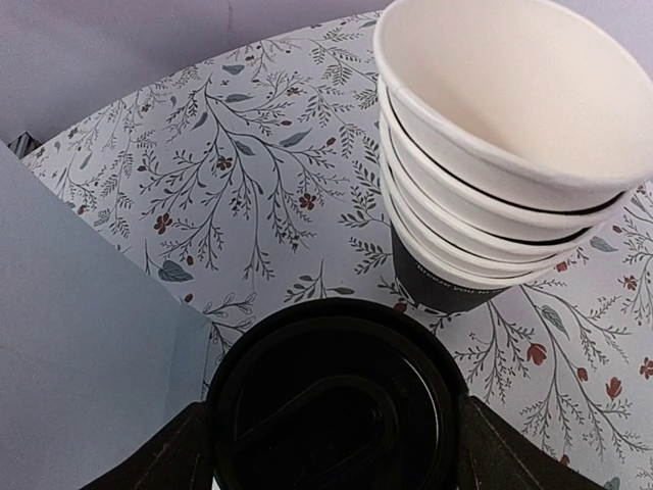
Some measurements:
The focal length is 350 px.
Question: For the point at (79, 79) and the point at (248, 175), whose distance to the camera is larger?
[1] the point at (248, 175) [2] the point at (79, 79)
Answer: 2

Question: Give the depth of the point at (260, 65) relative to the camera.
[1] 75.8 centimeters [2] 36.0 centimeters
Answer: 2

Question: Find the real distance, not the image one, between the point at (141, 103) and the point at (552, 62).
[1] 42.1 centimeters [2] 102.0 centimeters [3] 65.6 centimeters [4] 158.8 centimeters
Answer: 1

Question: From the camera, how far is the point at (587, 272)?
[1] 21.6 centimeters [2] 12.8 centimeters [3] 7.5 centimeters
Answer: 1

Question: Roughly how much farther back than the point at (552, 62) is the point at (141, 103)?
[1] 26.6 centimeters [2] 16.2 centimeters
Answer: 1

